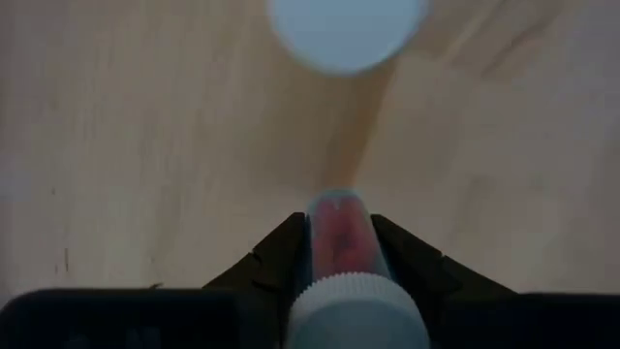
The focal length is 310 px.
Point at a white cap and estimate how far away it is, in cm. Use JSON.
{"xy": [354, 311], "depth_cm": 5.1}
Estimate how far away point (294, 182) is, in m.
0.126
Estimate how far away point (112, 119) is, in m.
0.117
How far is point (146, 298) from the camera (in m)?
0.035
